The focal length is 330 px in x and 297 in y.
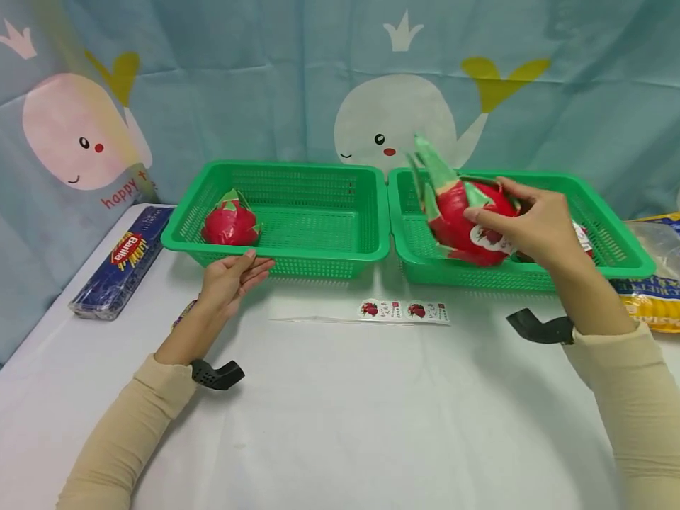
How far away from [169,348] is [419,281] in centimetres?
40.1

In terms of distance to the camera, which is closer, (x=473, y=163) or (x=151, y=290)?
(x=151, y=290)

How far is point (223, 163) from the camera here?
62.2cm

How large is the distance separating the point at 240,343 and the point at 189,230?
22.7 centimetres

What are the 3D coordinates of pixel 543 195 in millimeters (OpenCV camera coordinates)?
(212, -70, 365)

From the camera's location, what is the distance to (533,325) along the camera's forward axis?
0.384 metres

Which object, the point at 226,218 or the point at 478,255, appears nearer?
the point at 478,255

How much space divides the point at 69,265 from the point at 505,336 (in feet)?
2.388

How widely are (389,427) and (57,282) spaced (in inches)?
22.10

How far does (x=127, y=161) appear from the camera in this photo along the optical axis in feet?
2.104

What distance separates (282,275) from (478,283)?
1.089 feet

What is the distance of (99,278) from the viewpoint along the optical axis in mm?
495

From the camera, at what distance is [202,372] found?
37.2 centimetres

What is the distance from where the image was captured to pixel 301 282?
561 millimetres

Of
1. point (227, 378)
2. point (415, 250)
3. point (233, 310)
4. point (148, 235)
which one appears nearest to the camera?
point (227, 378)

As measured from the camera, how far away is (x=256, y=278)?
46.9 cm

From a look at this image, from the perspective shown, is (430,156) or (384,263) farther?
(384,263)

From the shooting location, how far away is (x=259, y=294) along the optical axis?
537 millimetres

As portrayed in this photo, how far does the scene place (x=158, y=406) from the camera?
343 millimetres

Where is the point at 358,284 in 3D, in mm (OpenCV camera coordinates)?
(31, 55, 567)

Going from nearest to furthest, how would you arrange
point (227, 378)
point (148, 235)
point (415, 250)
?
point (227, 378) < point (415, 250) < point (148, 235)

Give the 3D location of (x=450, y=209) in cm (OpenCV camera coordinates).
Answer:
(13.2, -6.0, 41.0)

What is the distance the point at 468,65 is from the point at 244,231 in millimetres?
435
